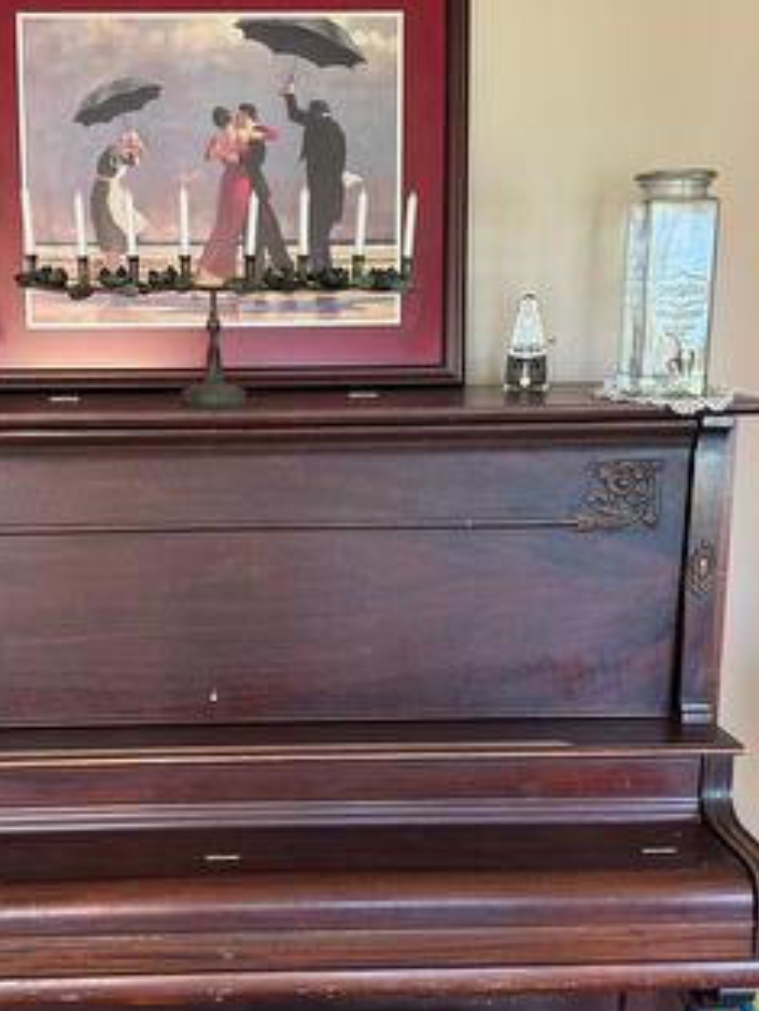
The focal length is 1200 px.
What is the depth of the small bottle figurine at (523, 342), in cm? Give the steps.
Edge pixels: (531, 291), (525, 393)
Physical size ≈ 15.2 cm
Size in pixels = √((531 − 525)² + (393 − 291)²) = 102 px
Depth = focal length × physical size ÷ size in pixels = 1200 × 15.2 ÷ 102 = 178.8 cm
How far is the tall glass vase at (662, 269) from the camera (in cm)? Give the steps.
Edge pixels: (679, 167), (665, 396)
Physical size ≈ 32.2 cm
Size in pixels = √((679 − 665)² + (396 − 167)²) = 229 px
Depth = focal length × physical size ÷ size in pixels = 1200 × 32.2 ÷ 229 = 168.7 cm
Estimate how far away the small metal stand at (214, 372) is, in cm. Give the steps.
Edge pixels: (207, 290), (236, 407)
Physical size ≈ 16.8 cm
Size in pixels = √((236 − 207)² + (407 − 290)²) = 121 px
Depth = focal length × physical size ÷ size in pixels = 1200 × 16.8 ÷ 121 = 166.6 cm
